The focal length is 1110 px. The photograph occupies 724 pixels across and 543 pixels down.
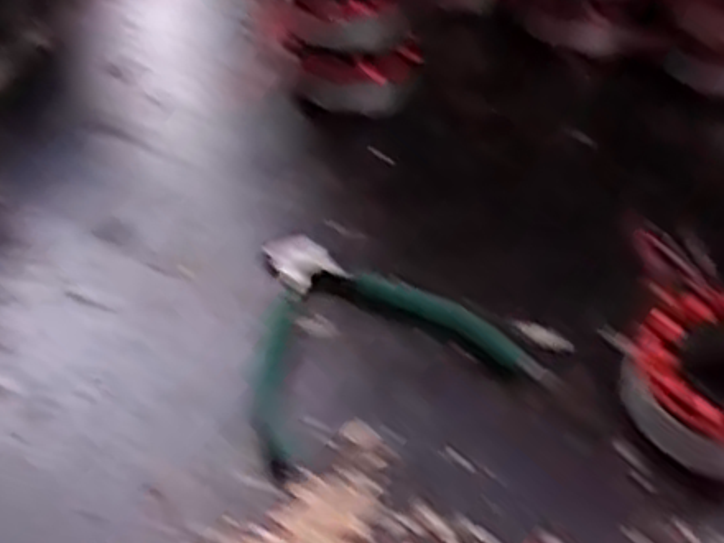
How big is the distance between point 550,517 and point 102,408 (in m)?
0.211

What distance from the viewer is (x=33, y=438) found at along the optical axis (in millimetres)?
510

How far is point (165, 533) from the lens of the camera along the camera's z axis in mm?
468

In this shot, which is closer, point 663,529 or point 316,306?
point 663,529

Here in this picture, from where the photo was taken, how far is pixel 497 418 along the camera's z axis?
519mm

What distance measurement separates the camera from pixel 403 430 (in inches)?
20.32

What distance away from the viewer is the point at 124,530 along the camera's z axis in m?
0.472

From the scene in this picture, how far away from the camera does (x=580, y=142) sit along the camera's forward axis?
657mm

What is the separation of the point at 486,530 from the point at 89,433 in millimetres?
187

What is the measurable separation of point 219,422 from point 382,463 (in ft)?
0.260

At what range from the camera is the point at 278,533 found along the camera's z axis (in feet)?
1.537

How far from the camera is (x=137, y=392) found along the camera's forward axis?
1.747 feet

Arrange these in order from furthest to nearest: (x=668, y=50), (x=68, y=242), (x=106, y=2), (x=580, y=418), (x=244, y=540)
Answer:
(x=106, y=2), (x=668, y=50), (x=68, y=242), (x=580, y=418), (x=244, y=540)

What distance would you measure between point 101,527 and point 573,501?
8.02 inches

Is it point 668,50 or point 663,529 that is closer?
point 663,529

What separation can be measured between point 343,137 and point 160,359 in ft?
0.703

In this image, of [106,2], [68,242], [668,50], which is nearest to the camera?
[68,242]

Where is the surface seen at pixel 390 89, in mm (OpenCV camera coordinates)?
(18, -113, 687)

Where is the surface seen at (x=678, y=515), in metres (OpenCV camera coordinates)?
(0.134, 0.104, 0.478)

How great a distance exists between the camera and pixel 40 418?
0.515 m

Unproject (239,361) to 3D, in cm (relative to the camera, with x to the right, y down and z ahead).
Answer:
(-6.0, 4.4, 54.2)

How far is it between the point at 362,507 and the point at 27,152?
1.298 ft

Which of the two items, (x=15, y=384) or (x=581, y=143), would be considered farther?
(x=581, y=143)
